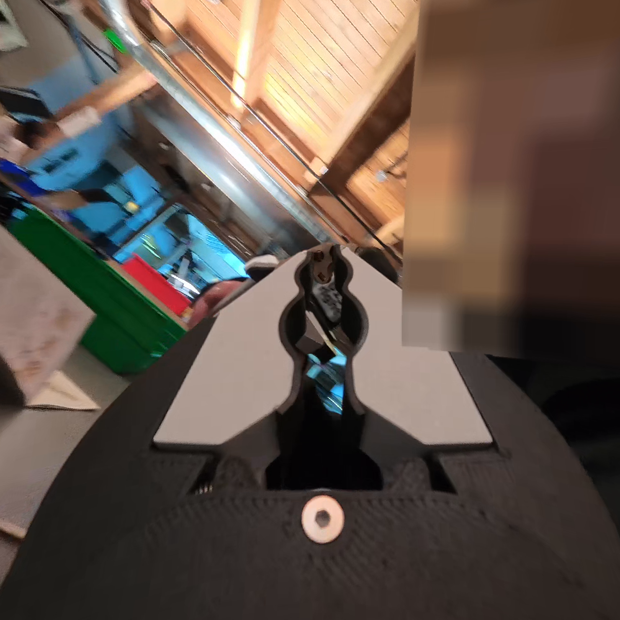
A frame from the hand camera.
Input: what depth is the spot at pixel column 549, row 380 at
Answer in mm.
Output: Looks like 301 mm.
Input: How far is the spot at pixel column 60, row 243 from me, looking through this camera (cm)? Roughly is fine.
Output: That's 52 cm.
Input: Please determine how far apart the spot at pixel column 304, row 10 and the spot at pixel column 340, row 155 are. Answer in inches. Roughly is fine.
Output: Around 58 in, point to point.
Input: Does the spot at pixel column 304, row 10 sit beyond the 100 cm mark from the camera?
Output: Yep
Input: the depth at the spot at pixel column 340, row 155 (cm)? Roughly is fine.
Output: That's 403 cm.
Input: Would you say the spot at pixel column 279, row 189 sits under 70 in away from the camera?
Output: Nope
